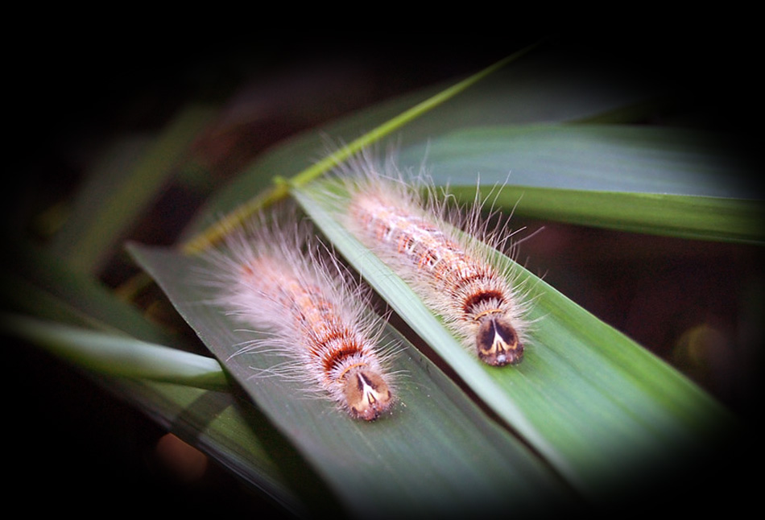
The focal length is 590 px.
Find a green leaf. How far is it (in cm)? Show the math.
Position in the image: (558, 376)
Endpoints: (294, 192), (687, 453)
Apparent size = sqrt((687 - 294)^2 + (453 - 192)^2) = 472 px
True size: about 8.0 cm
Distance from the camera = focal length * true size / apparent size = 590 * 8.0 / 472 = 10.0 cm
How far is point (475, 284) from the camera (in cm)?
13.3
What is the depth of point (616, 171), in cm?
14.7
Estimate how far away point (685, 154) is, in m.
0.15
